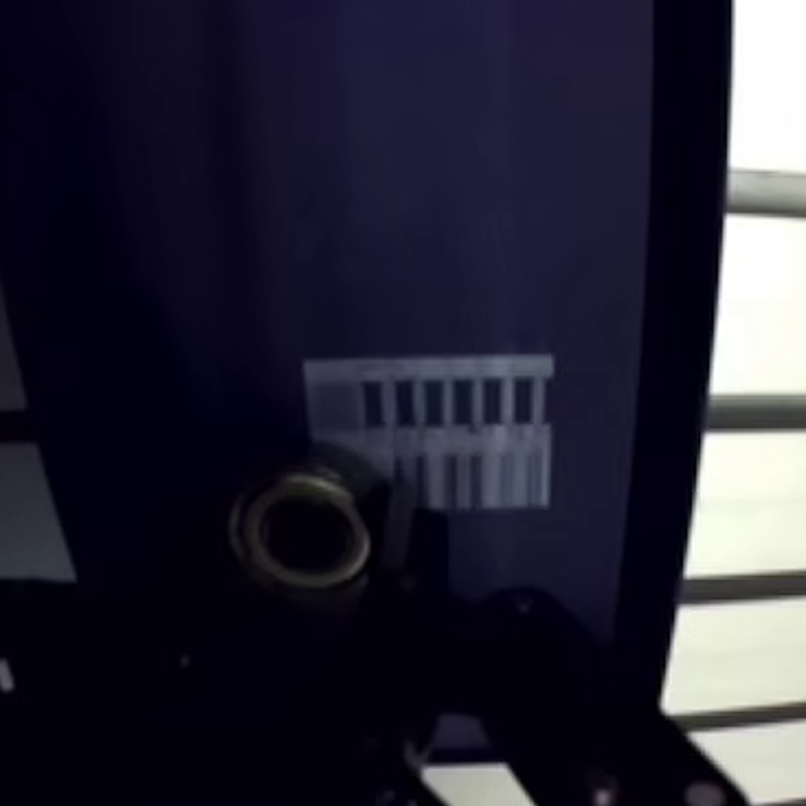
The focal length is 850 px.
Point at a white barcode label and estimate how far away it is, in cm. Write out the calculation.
Pixel: (440, 416)
Edges: (310, 432), (550, 432)
Apparent span = 550 - 310 = 240 px
True span ≈ 5.0 cm
Distance = focal length × true span / apparent span = 850 × 5.0 / 240 = 17.7 cm
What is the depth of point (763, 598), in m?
0.208
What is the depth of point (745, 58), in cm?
14.5
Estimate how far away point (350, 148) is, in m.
0.148
